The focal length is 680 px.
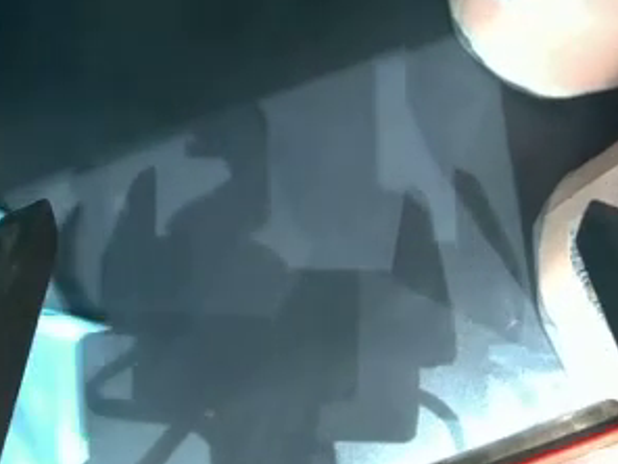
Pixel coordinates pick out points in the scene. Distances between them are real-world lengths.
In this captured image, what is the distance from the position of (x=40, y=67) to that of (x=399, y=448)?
183 mm

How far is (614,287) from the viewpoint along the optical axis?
11.8 centimetres

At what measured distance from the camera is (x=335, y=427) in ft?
0.707

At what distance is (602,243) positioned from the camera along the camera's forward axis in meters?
0.122

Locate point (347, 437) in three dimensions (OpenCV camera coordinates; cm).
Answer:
(1.2, 6.5, 21.5)

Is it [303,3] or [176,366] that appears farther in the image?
[303,3]

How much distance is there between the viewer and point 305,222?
232 millimetres

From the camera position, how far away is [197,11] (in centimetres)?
25.2

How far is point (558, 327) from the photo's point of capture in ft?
0.682

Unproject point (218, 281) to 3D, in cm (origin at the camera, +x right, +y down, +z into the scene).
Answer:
(-3.0, 1.7, 22.8)

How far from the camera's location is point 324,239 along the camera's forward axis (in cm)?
23.1

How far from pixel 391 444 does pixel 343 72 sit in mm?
127

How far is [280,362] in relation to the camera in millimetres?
221

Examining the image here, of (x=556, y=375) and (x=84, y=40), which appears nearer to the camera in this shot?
(x=556, y=375)

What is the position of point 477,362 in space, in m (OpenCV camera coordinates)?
(0.053, 0.042, 0.220)

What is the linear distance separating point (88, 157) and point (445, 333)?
137mm

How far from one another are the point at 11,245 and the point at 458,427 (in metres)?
0.154

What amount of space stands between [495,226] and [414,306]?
0.038m

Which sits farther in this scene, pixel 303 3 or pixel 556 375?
pixel 303 3

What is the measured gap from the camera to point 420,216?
23.2 centimetres

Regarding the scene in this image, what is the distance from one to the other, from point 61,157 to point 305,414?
4.86 inches
